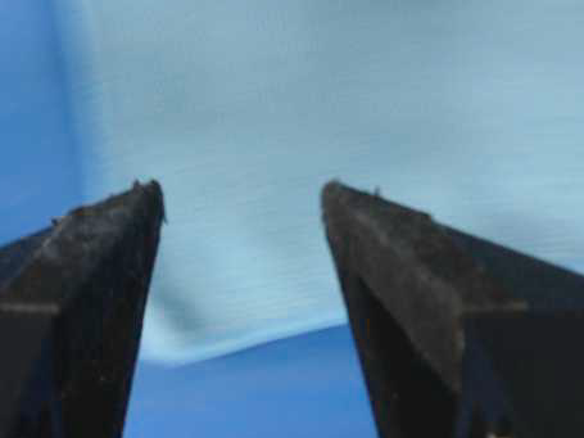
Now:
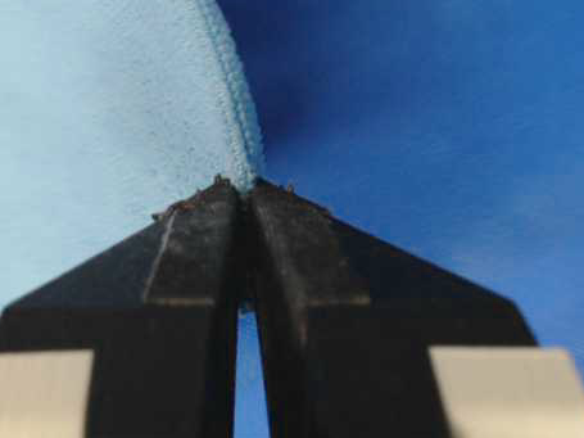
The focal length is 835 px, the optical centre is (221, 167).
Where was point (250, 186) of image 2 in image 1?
on the gripper
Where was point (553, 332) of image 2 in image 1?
out of view
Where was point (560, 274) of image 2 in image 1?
out of view
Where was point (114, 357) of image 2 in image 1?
on the gripper
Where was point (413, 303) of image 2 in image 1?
on the gripper
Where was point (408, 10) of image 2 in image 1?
out of view
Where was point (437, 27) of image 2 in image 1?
out of view
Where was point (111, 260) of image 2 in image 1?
on the gripper
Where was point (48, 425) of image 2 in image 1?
on the gripper
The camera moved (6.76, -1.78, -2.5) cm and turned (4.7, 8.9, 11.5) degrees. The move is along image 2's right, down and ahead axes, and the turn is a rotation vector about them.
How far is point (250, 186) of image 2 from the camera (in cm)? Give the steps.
In image 1: it moves with the camera, so can't triangulate
Estimated depth ≈ 14.5 cm
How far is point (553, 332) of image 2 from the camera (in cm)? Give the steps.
In image 1: out of view, so can't triangulate
Estimated depth ≈ 24.5 cm
